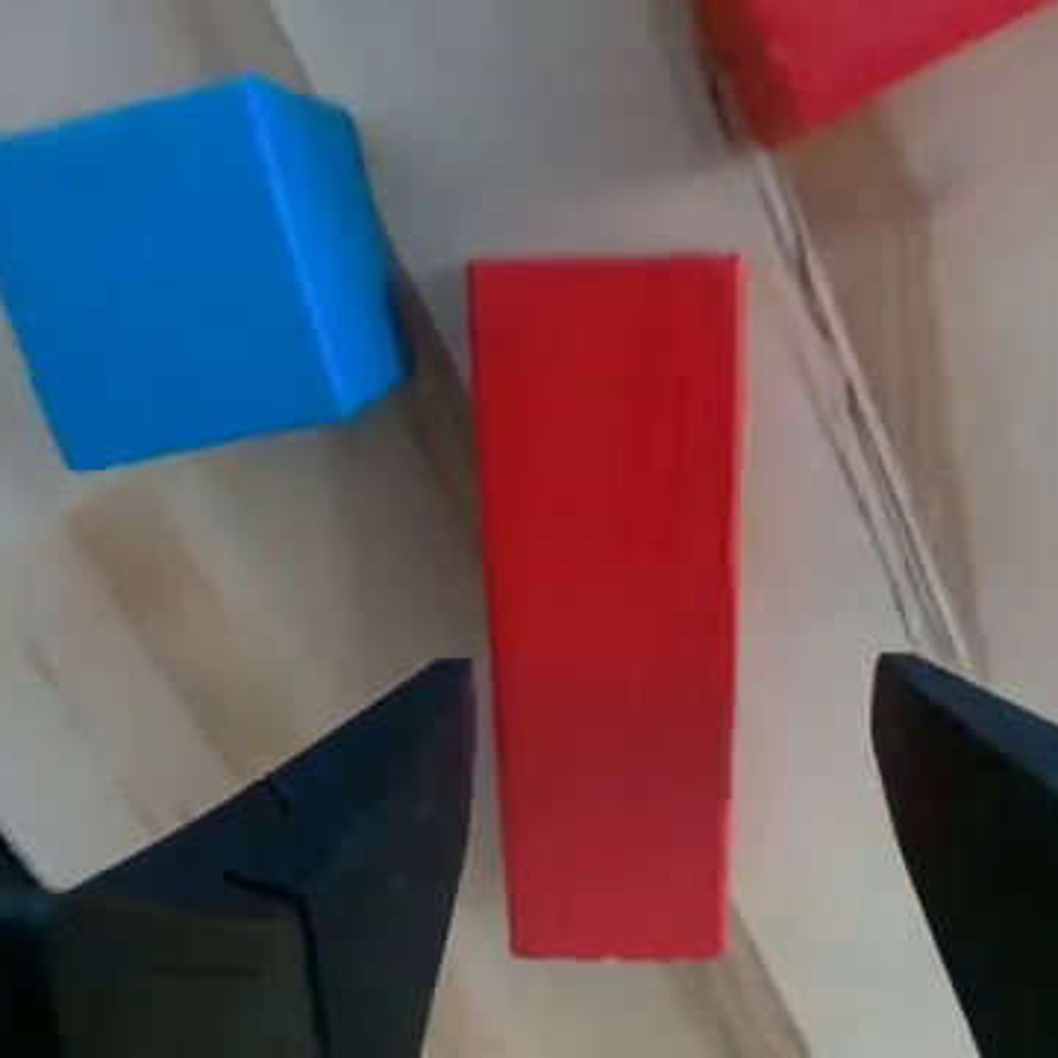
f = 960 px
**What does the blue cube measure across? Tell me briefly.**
4 cm or so.

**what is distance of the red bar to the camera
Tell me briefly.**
The camera is 11 cm from the red bar.

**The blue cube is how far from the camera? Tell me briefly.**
8 cm, roughly.

